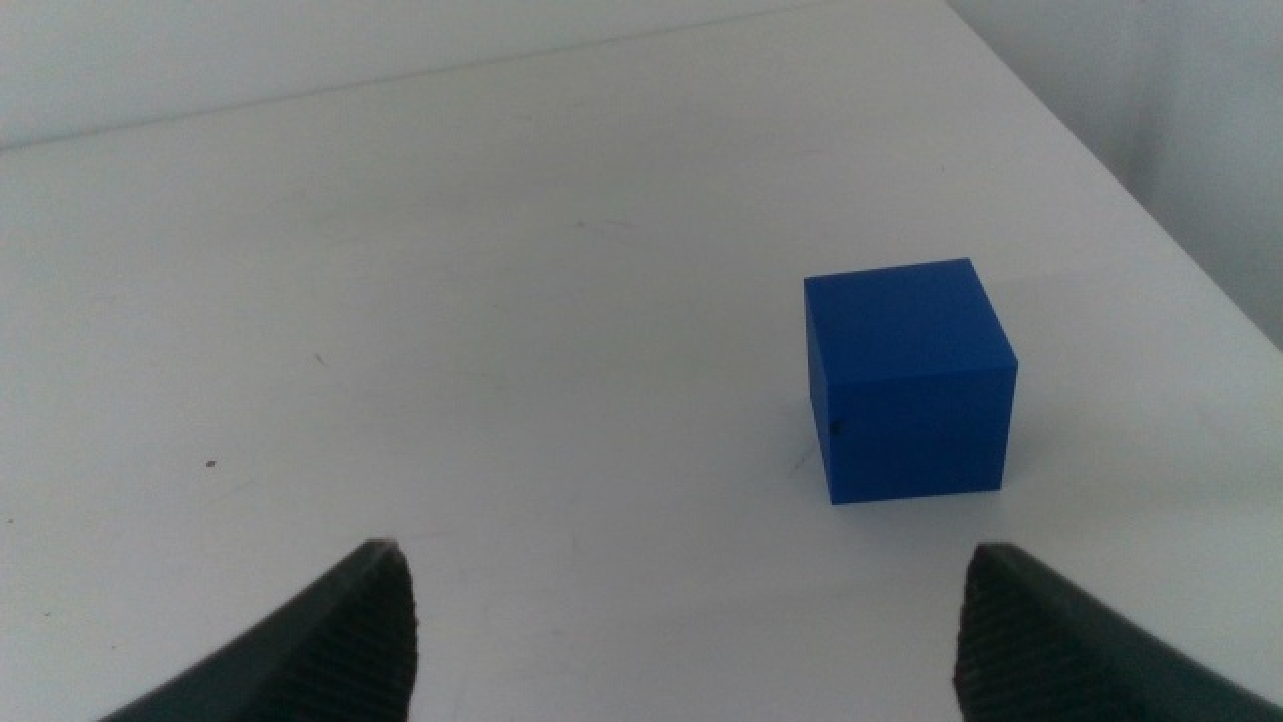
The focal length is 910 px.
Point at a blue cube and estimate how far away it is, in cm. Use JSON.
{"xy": [907, 378], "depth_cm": 24.4}
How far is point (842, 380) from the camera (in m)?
0.247
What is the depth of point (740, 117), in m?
0.491
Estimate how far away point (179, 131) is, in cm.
59.7
